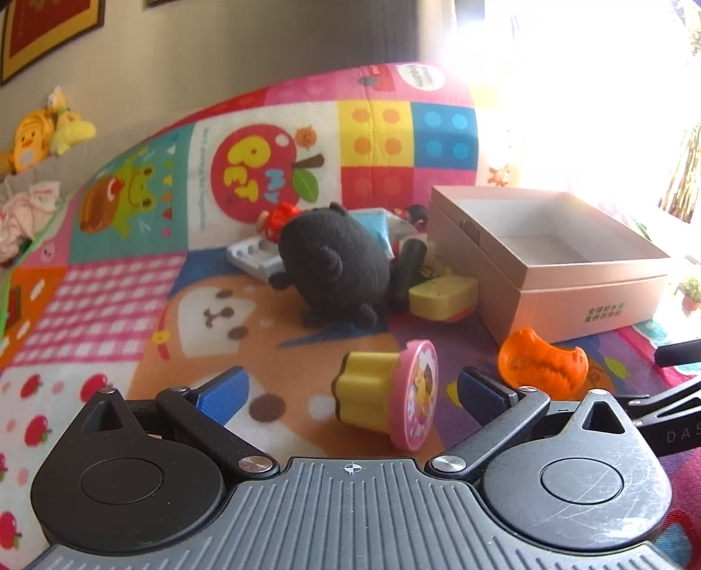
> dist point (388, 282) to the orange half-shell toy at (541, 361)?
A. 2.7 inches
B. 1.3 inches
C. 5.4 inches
C. 5.4 inches
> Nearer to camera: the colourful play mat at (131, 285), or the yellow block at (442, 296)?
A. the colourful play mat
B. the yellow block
B. the yellow block
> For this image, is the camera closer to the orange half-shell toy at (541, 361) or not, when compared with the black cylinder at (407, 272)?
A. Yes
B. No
A. Yes
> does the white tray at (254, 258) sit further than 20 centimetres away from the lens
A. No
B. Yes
B. Yes
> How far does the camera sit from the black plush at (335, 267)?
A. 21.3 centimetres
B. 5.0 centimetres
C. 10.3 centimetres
A. 21.3 centimetres
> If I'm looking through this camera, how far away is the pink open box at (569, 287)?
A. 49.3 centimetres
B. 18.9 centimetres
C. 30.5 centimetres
B. 18.9 centimetres
